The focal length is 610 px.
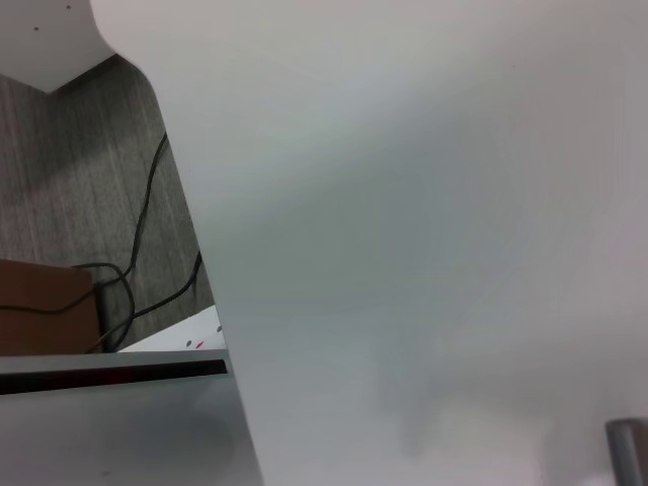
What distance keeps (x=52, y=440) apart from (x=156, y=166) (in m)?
0.894

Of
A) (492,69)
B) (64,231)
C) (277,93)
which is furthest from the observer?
(64,231)

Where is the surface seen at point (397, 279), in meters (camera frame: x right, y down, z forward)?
(0.026, 0.014, 0.235)

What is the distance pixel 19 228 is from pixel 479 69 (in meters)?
1.432

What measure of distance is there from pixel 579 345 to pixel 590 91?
87 millimetres

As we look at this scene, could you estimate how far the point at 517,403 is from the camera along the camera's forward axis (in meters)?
0.210

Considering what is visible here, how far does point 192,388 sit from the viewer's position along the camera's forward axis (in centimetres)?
59.5

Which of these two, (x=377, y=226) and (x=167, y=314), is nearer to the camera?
(x=377, y=226)

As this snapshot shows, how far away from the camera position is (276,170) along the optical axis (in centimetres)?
26.7

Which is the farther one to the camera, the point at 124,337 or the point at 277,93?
the point at 124,337

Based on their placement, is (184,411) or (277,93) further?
(184,411)

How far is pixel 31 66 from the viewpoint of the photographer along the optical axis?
1309 millimetres

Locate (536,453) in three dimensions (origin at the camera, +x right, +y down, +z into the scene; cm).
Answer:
(6.8, 6.9, 20.5)

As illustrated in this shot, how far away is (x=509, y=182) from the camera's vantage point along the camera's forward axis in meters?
0.221

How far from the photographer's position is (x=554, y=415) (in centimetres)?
20.4

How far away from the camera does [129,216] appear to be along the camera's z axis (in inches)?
50.40

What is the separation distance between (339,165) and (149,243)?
41.67 inches

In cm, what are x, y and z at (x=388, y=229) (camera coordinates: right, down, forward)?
(2.3, -0.6, 24.0)

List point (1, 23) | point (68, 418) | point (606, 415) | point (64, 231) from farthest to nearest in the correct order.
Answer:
1. point (64, 231)
2. point (1, 23)
3. point (68, 418)
4. point (606, 415)

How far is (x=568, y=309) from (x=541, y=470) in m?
0.054

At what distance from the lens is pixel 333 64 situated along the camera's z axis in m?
0.261

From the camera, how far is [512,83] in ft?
0.739

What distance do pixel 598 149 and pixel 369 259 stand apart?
0.298ft
